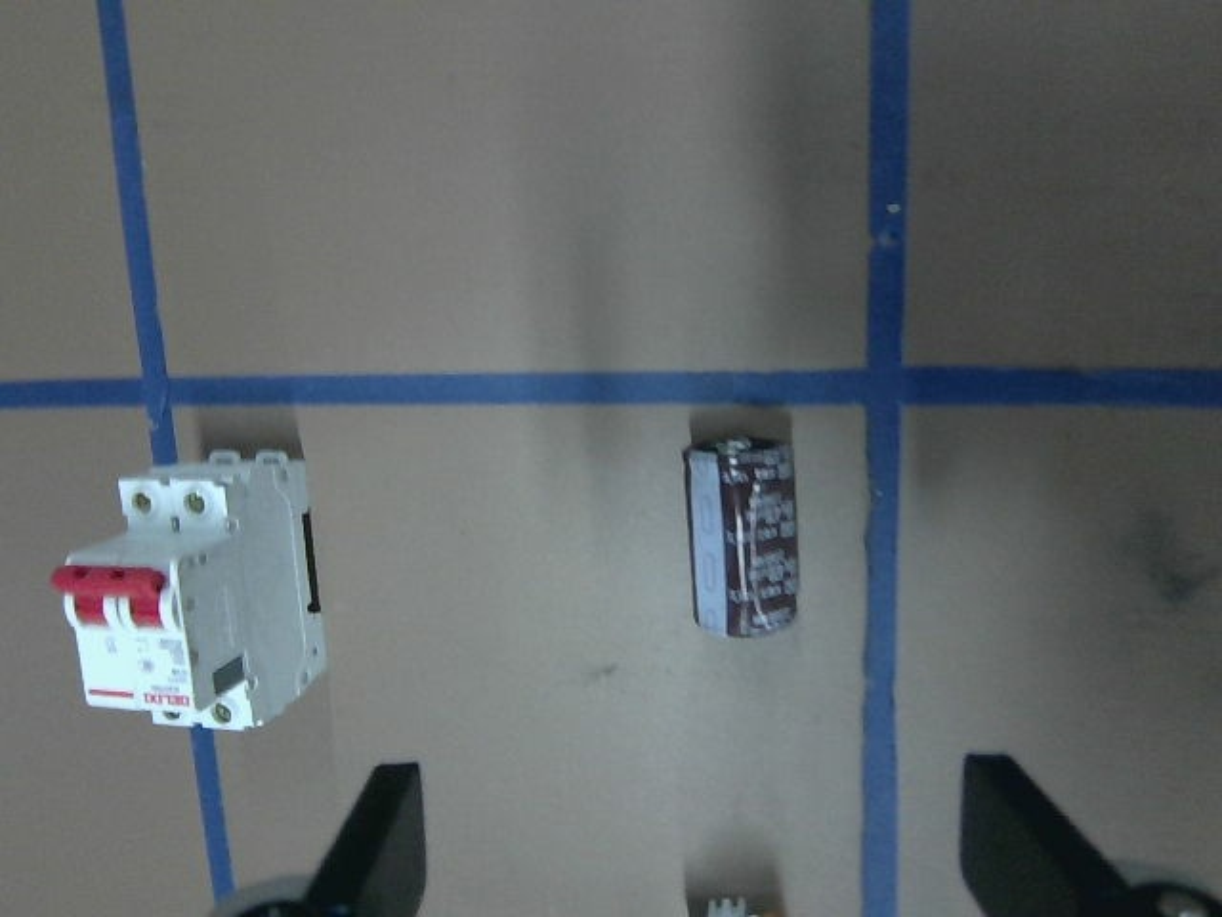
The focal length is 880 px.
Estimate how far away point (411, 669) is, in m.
0.303
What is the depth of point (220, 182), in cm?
28.6
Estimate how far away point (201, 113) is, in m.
0.283
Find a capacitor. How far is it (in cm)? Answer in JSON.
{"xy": [741, 537], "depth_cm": 24.0}
